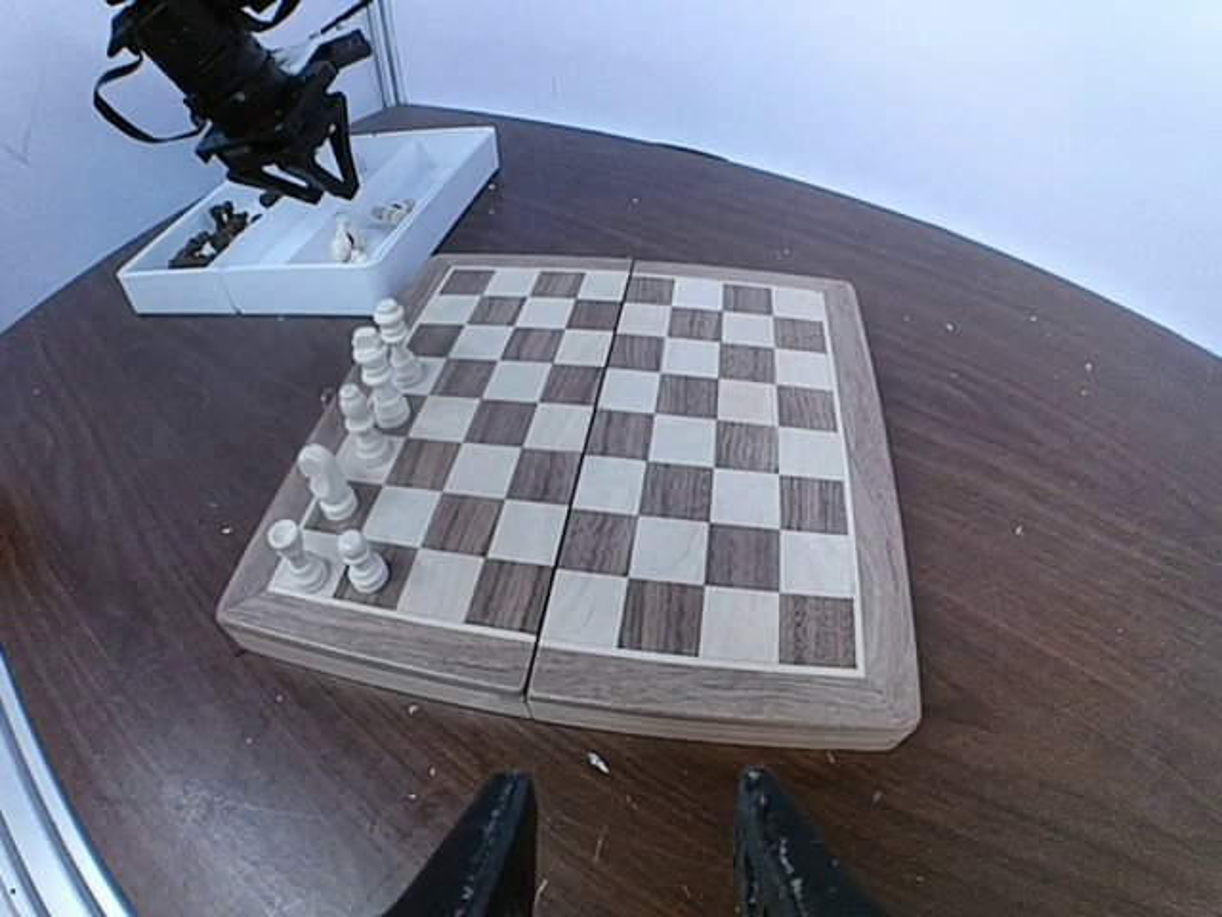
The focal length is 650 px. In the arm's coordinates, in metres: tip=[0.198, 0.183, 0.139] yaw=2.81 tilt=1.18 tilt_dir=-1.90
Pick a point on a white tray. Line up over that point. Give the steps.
White tray: pixel (277, 272)
Going straight down, the gripper lands at: (637, 884)
Offset right in the image ≈ -0.242 m
Offset up in the image ≈ 0.344 m
Image right, in the arm's axes = (cos(yaw), sin(yaw)) = (cos(2.81), sin(2.81)) = (-0.946, 0.326)
Image up, in the arm's axes = (-sin(yaw), cos(yaw)) = (-0.326, -0.946)
Move = offset right * image right + offset up * image up = -0.242 * (-0.946, 0.326) + 0.344 * (-0.326, -0.946) = (0.117, -0.404) m
New position = tip + move = (0.198, 0.183) + (0.117, -0.404) = (0.315, -0.221) m
Length of the move = sqrt(0.117^2 + (-0.404)^2) = 0.421 m
Lined up before the move (within 0.02 m)? 0.421 >= 0.02, so no
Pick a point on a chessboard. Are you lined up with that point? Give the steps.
Chessboard: pixel (631, 514)
Going straight down, the gripper lands at: (637, 884)
Offset right in the image ≈ 0.000 m
Offset up in the image ≈ 0.144 m
Image right, in the arm's axes = (cos(yaw), sin(yaw)) = (cos(2.81), sin(2.81)) = (-0.946, 0.326)
Image up, in the arm's axes = (-sin(yaw), cos(yaw)) = (-0.326, -0.946)
Move = offset right * image right + offset up * image up = 0.000 * (-0.946, 0.326) + 0.144 * (-0.326, -0.946) = (-0.047, -0.136) m
New position = tip + move = (0.198, 0.183) + (-0.047, -0.136) = (0.151, 0.047) m
Length of the move = sqrt((-0.047)^2 + (-0.136)^2) = 0.144 m
Lined up (within 0.02 m)? 0.144 >= 0.02, so no
